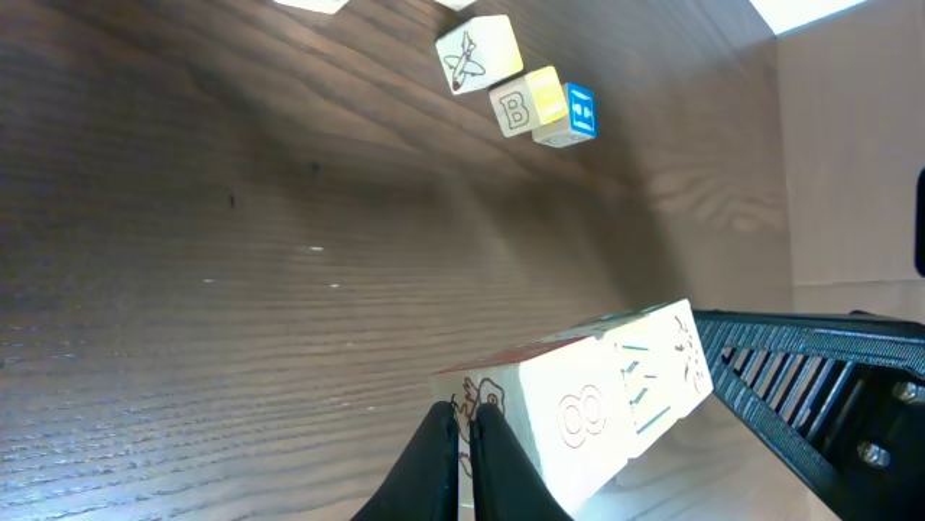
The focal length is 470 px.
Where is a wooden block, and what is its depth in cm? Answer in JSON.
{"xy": [528, 100], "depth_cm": 26.4}
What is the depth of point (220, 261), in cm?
17.3
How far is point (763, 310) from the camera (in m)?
0.629
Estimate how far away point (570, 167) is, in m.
0.334
